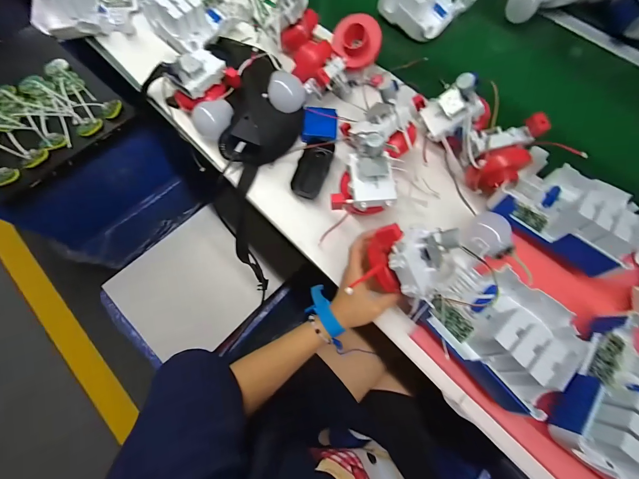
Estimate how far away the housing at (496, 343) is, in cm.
35.9
